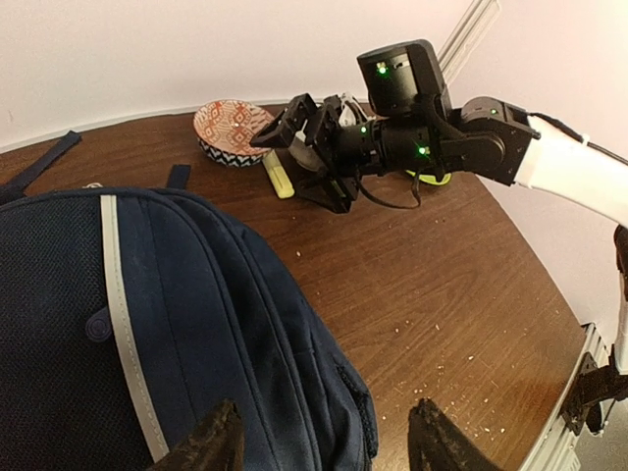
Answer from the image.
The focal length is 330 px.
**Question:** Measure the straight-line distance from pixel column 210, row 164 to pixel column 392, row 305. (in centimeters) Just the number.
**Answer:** 30.4

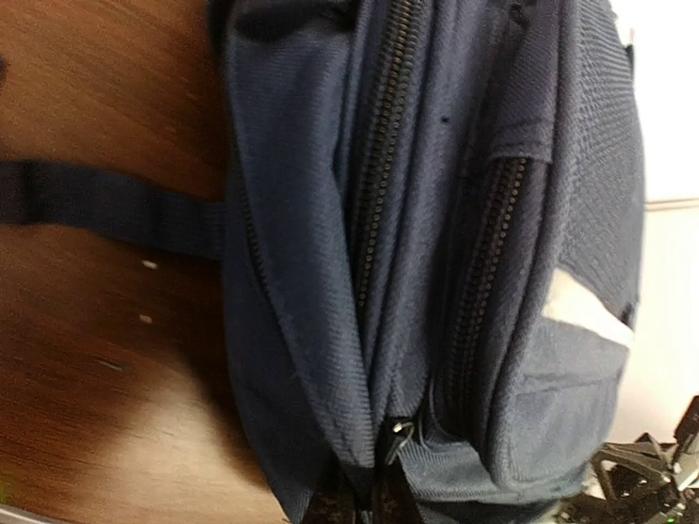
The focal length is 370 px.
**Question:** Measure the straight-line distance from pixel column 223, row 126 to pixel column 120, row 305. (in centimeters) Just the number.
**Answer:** 9.3

